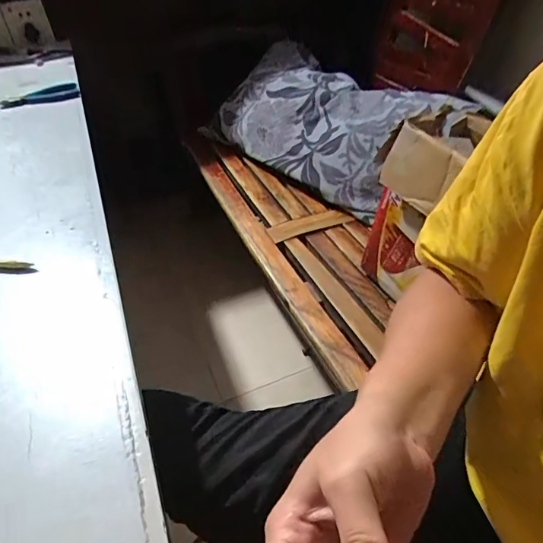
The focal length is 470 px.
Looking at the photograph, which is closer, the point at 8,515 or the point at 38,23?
the point at 8,515

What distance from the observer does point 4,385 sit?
0.377m

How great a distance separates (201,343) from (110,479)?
894 millimetres

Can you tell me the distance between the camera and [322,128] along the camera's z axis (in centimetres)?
101.1

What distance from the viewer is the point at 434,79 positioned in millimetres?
1005

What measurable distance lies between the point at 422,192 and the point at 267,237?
34.7 cm

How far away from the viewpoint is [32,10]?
108.5 centimetres

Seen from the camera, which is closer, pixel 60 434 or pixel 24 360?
pixel 60 434

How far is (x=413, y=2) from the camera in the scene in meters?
1.180

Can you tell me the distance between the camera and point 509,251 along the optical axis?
290mm

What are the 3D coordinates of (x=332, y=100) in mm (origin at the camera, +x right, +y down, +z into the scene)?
(138, -386, 1056)

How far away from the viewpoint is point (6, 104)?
2.562 ft

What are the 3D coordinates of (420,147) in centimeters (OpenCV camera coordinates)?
(19.7, -16.5, 61.8)

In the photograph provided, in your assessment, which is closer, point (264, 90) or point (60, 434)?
point (60, 434)

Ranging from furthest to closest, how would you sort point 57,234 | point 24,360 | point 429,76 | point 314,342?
point 429,76 → point 314,342 → point 57,234 → point 24,360

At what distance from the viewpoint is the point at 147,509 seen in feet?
0.974

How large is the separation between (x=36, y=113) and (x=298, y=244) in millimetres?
499

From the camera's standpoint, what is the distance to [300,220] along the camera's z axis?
0.937 metres

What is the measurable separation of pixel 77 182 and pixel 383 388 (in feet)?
1.627

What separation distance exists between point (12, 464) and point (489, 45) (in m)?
1.052

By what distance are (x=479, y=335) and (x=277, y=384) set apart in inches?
28.64

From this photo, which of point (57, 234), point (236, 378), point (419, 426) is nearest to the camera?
point (419, 426)

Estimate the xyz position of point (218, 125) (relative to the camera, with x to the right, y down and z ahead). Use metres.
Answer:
(-0.133, -0.370, 1.179)
